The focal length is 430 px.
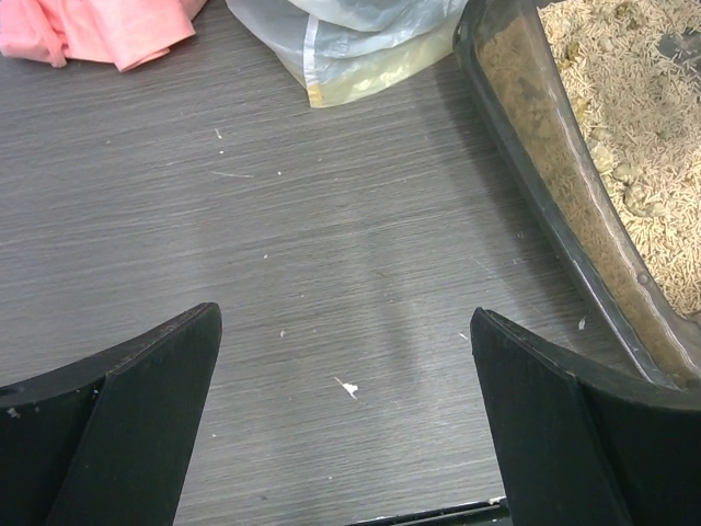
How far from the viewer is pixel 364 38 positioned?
332 millimetres

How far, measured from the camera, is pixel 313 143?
0.369 metres

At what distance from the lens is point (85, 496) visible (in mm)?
74

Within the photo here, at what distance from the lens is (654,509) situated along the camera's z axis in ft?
0.212

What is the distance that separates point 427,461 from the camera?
0.325 metres

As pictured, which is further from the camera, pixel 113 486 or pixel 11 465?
pixel 113 486

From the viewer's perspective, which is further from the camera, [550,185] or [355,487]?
[355,487]

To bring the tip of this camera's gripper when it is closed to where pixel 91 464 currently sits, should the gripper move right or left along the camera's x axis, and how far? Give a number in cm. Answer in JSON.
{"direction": "left", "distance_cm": 4.3}

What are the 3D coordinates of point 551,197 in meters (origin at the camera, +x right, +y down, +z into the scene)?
(0.135, -0.045, 0.288)

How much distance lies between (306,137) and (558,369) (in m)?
0.321

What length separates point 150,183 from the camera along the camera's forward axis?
1.215 ft

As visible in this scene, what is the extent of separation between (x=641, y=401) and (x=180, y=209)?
36.2 centimetres

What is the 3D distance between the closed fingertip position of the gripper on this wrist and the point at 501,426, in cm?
6.1

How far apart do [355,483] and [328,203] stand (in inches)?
8.77

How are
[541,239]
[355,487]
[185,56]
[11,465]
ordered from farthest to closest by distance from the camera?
[185,56], [541,239], [355,487], [11,465]

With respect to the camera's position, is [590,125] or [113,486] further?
[590,125]

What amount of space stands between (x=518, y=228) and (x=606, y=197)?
0.303 ft

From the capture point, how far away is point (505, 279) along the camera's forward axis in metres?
0.343

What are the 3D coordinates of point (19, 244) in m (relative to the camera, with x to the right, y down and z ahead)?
(-0.289, -0.017, 0.368)

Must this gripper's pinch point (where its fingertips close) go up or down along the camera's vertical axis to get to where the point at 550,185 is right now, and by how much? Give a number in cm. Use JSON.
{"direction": "up", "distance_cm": 7.0}

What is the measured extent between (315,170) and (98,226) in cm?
19.5

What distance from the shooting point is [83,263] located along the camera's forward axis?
0.363 metres

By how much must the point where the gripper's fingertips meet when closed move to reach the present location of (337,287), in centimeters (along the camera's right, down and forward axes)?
(-0.9, 0.2, 19.9)

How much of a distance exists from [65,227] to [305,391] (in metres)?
0.252

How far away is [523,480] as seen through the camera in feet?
0.342

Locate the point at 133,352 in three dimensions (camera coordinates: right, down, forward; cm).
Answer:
(-4.9, 2.0, 9.6)

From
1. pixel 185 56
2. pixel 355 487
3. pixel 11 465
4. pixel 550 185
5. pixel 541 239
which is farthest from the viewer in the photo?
pixel 185 56
